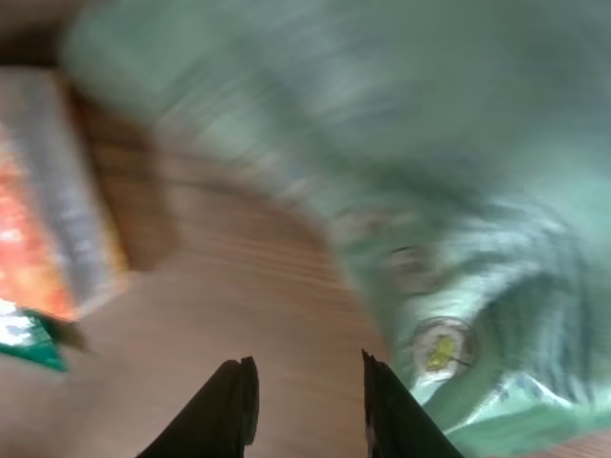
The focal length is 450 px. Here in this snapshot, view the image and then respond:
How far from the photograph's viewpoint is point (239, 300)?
14.6cm

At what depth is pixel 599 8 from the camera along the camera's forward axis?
7.7cm

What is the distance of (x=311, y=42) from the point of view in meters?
0.099

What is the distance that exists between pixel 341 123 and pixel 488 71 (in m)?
0.033

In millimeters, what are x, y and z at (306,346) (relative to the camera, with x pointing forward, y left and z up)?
(145, 0, -38)

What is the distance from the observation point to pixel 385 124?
0.101 m

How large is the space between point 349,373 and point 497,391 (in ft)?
0.144

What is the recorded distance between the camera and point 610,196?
9.1cm

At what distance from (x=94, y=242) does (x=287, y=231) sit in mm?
65

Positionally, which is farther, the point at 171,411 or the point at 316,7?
the point at 171,411

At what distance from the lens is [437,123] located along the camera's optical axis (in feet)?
0.318

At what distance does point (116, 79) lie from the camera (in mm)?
123

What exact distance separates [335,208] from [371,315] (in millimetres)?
34

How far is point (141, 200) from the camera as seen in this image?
0.142 meters

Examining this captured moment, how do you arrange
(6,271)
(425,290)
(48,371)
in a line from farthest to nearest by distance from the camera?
(48,371) → (6,271) → (425,290)

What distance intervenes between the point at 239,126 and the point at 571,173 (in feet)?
0.253

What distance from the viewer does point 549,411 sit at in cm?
11.7

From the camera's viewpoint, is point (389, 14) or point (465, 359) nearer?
point (389, 14)

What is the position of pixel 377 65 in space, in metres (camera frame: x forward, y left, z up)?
(0.096, -0.015, 0.035)

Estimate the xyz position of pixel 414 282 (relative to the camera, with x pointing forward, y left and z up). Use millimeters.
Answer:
(117, -28, -14)

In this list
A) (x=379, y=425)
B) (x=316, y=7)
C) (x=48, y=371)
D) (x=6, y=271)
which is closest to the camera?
(x=379, y=425)

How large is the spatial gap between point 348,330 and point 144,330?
86 mm

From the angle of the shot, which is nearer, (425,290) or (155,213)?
(425,290)
